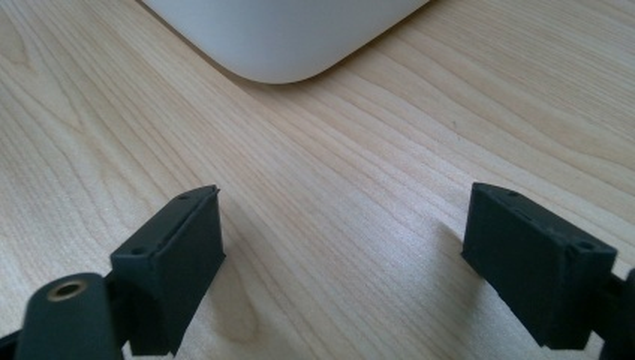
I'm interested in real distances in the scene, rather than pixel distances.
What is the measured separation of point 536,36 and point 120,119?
18.8cm

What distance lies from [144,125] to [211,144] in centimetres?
2.9

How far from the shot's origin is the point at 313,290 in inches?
3.82

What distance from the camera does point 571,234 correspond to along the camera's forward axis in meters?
0.06

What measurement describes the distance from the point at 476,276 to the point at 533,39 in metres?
0.12

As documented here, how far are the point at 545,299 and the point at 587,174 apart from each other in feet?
0.27

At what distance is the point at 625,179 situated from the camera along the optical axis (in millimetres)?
116

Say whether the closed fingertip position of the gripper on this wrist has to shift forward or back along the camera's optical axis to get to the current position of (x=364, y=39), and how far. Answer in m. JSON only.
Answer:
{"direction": "forward", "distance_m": 0.024}

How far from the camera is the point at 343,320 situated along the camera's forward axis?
0.305ft

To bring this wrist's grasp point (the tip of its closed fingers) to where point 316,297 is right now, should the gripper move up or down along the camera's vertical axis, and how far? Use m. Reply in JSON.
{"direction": "down", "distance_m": 0.028}

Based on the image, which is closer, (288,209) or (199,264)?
(199,264)

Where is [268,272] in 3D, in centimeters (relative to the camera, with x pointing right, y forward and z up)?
(-1.5, 9.9, -2.8)

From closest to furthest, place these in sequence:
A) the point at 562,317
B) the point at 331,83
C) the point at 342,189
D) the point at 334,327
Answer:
the point at 562,317
the point at 334,327
the point at 342,189
the point at 331,83

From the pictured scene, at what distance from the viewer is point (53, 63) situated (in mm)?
143

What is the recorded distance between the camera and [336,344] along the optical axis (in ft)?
0.29

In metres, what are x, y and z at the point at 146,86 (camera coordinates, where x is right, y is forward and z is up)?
(-0.072, 0.136, 0.039)

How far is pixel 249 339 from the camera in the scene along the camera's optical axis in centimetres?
9.0

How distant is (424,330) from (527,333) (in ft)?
0.10

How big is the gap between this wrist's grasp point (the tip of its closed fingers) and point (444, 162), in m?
0.04

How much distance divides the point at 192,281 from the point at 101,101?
4.02 inches

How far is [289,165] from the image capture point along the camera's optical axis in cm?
11.8

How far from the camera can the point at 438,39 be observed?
5.95 inches

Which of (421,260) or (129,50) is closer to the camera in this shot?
(421,260)

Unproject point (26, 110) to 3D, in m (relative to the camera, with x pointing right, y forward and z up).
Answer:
(-0.117, 0.130, 0.028)

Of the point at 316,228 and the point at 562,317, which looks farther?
the point at 316,228

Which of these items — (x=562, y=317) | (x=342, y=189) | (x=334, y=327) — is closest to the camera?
(x=562, y=317)

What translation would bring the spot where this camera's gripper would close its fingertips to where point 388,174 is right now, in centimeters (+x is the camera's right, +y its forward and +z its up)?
(1.7, 0.4, 0.8)
